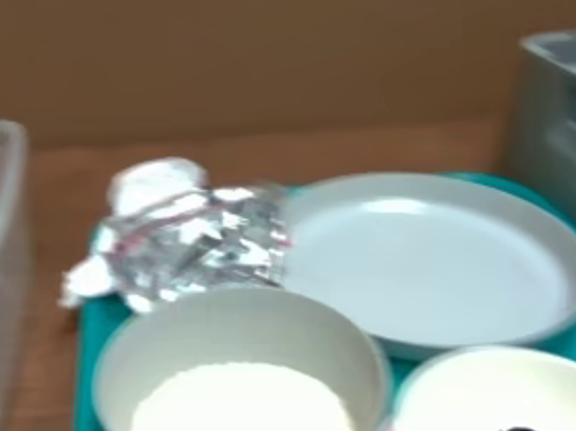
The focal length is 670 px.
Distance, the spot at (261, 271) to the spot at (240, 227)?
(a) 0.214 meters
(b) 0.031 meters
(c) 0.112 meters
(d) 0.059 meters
b
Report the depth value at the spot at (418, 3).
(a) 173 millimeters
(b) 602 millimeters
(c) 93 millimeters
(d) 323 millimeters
b
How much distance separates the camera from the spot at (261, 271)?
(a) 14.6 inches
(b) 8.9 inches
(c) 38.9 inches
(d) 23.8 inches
a
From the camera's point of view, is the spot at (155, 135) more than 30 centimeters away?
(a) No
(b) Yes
b
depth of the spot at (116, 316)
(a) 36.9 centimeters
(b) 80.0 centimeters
a
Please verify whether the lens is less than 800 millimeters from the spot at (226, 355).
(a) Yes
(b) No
a
